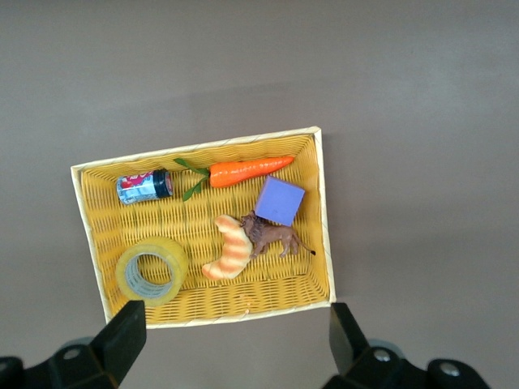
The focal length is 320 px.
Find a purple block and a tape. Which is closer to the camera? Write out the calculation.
Purple block: pixel (280, 198), depth ≈ 48.6 cm
Tape: pixel (134, 285), depth ≈ 53.5 cm
Depths: 48.6 < 53.5
Answer: purple block
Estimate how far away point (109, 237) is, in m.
0.542
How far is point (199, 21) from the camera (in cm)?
51.3
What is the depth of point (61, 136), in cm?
53.9
